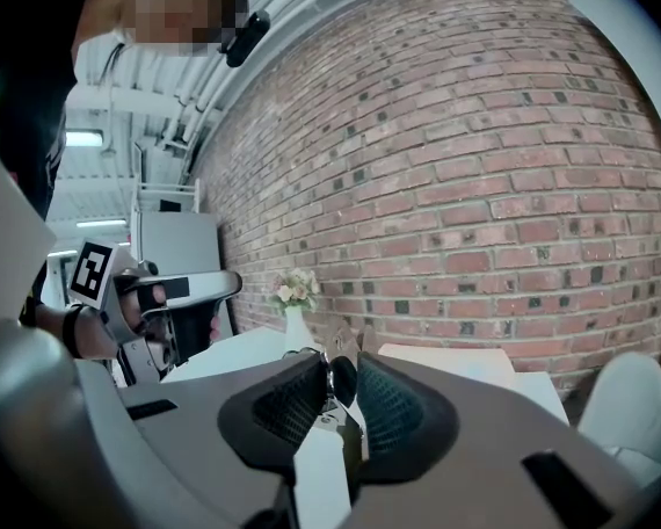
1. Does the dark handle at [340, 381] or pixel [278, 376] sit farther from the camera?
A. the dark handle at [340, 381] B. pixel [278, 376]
A
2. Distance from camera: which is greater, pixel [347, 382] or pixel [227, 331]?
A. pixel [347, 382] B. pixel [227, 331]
B
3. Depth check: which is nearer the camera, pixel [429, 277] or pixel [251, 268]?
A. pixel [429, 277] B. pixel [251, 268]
A
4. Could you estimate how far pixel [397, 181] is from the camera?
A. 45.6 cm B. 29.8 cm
A
